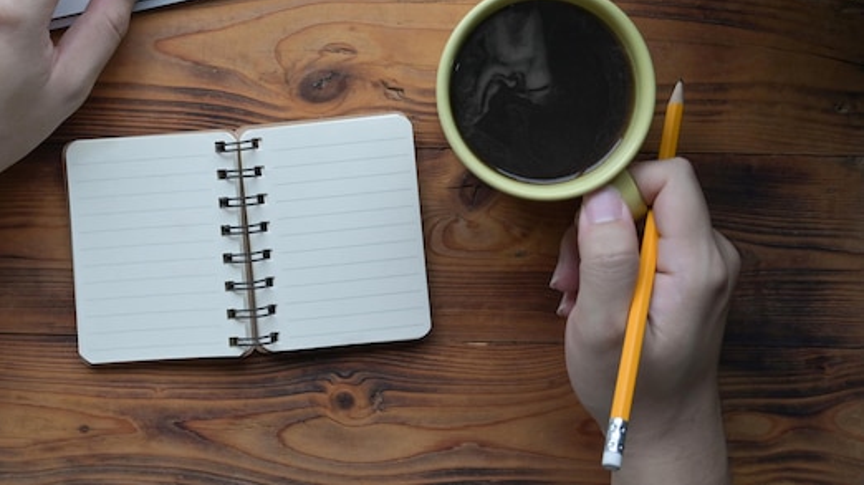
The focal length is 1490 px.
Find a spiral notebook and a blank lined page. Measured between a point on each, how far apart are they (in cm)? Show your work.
Spiral notebook: pixel (247, 240), depth ≈ 68.2 cm
Blank lined page: pixel (341, 232), depth ≈ 68.0 cm
Offset in the image plane ≈ 4.3 cm
Depth offset = 68.2 − 68.0 = 0.2 cm
Distance = √(offset in the image plane² + depth offset²) = √(4.3² + 0.2²) = 4.3 cm
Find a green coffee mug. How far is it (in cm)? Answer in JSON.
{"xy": [547, 91], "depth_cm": 62.2}
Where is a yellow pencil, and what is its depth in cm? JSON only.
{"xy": [641, 303], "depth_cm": 60.9}
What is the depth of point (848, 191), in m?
0.686
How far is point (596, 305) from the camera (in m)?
0.613
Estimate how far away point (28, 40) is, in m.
0.637
